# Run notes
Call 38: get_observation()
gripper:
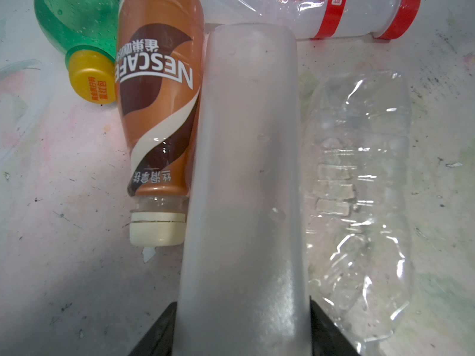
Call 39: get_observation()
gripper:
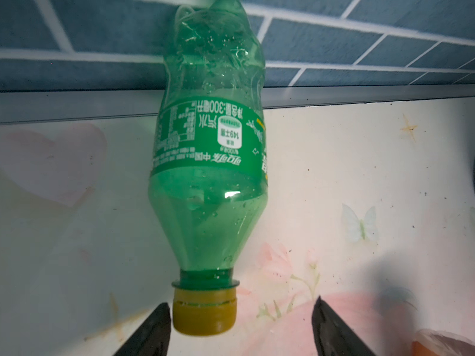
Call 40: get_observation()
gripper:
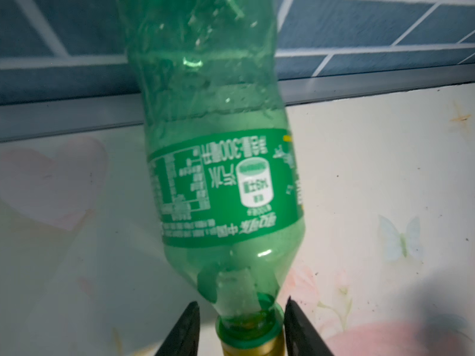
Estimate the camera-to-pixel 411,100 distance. About 19.1 cm
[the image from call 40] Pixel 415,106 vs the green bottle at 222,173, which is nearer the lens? The green bottle at 222,173
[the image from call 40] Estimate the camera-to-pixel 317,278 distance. About 12.6 cm
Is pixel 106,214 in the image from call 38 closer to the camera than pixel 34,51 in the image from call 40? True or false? False
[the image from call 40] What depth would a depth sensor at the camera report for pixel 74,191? About 11.1 cm
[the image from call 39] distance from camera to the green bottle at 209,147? About 8.3 cm
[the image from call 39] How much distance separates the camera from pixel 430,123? About 26.0 cm
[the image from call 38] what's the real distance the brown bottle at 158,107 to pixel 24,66 About 19.9 cm
